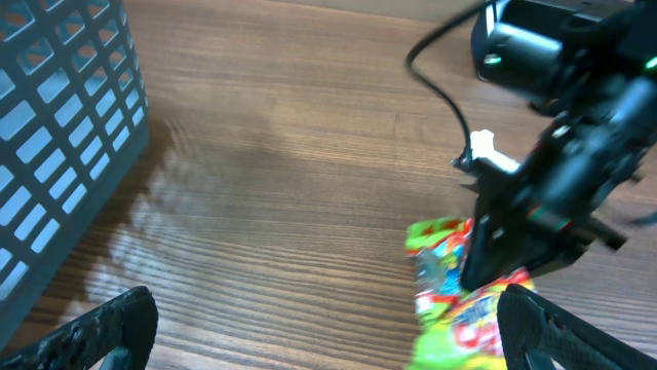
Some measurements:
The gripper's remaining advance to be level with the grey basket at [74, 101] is 177 millimeters.
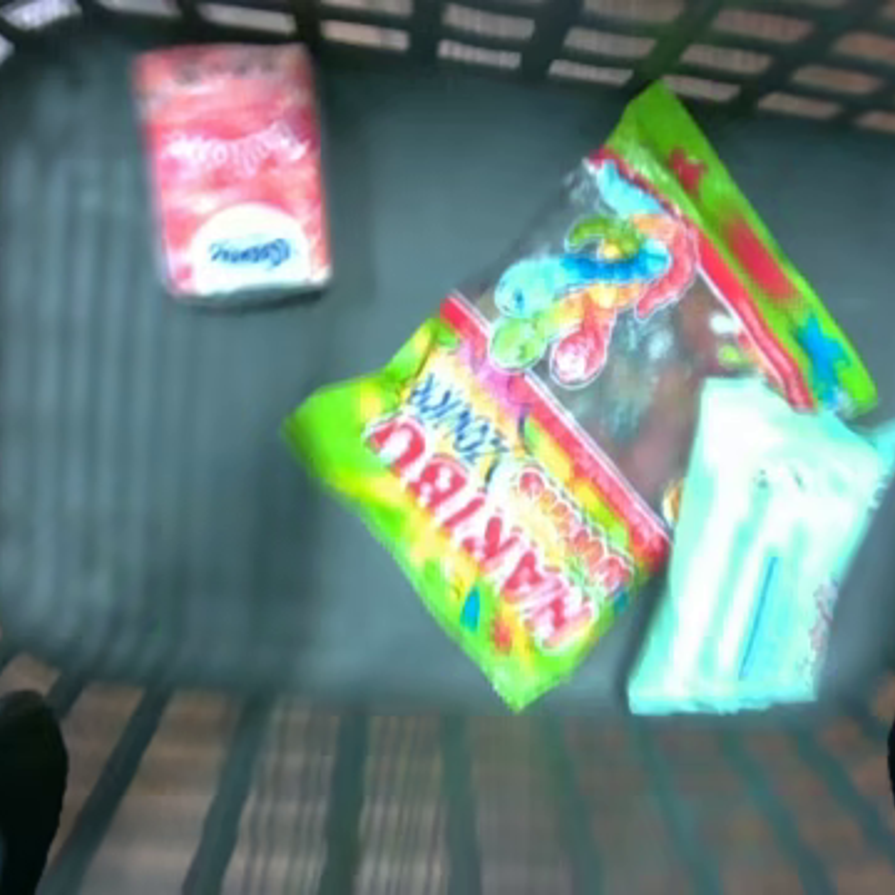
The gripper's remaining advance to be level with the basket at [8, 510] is 177 millimeters.
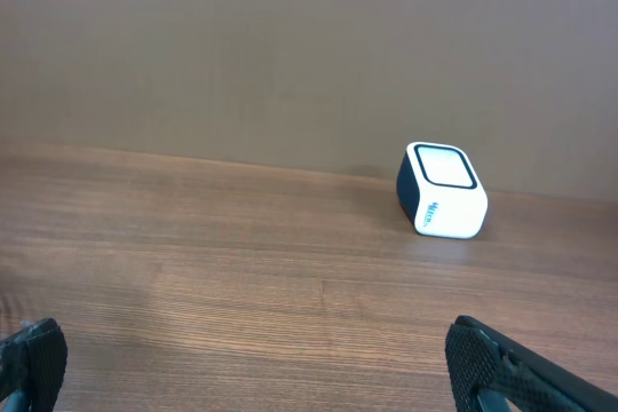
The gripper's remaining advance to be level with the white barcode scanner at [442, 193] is 349 millimeters.
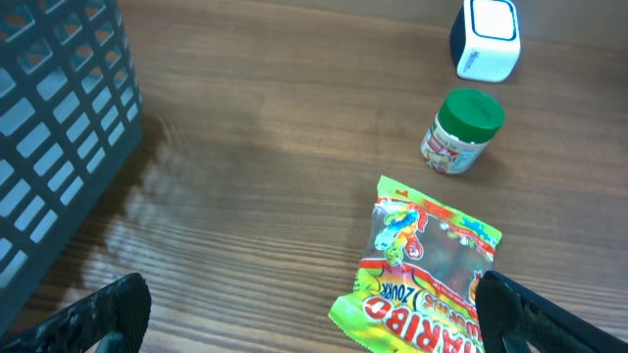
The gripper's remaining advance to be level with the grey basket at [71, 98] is 182 millimeters.
